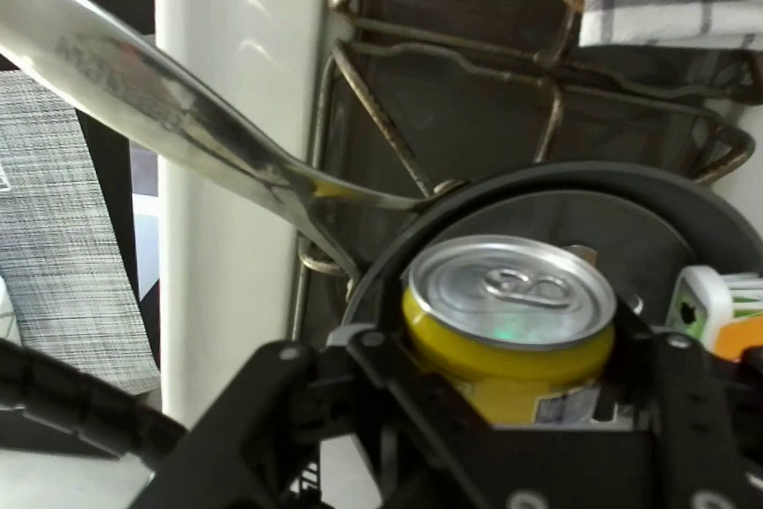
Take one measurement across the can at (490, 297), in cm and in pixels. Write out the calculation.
Actual size ≈ 5.5 cm
Opposite edges: (433, 246), (584, 382)
Size in pixels = sqrt((584 - 433)^2 + (382 - 246)^2) = 203 px
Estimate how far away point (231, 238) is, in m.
0.285
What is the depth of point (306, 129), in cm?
26.5
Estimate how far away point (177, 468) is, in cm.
8.3
